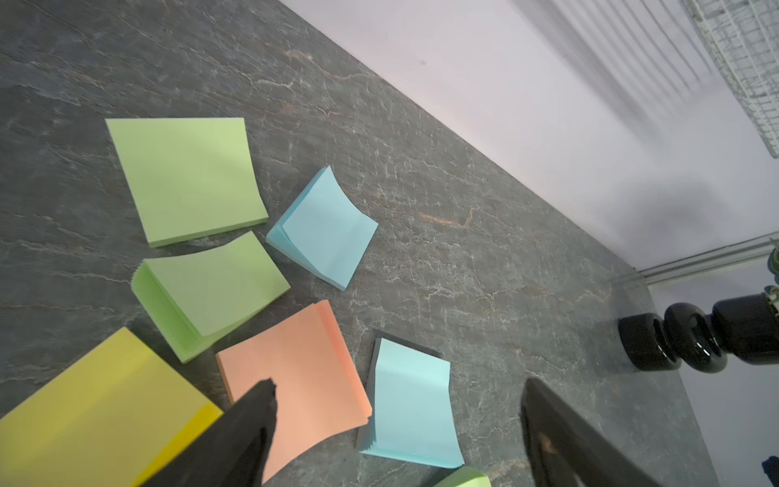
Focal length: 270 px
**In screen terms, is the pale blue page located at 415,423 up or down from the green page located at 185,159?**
Down

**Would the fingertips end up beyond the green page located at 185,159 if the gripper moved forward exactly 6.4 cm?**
No

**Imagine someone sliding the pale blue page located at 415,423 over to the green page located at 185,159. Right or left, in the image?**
Left

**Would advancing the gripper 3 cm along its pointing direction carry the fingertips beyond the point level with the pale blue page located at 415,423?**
No

